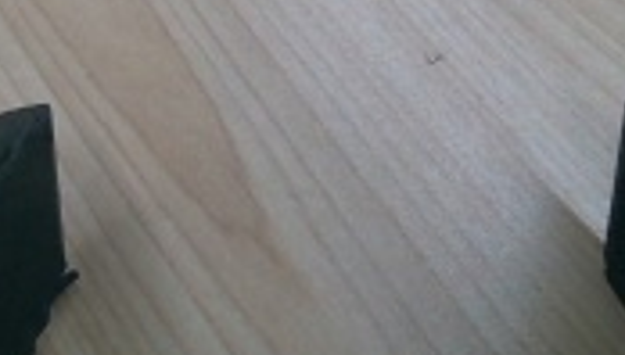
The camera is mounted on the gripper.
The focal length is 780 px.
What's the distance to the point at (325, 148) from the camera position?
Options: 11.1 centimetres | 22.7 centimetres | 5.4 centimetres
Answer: 11.1 centimetres
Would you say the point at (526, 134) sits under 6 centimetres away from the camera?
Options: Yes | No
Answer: No
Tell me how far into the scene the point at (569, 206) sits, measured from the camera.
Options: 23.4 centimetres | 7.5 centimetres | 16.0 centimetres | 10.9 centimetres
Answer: 10.9 centimetres
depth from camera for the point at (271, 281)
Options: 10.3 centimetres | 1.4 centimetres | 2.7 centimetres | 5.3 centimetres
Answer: 10.3 centimetres
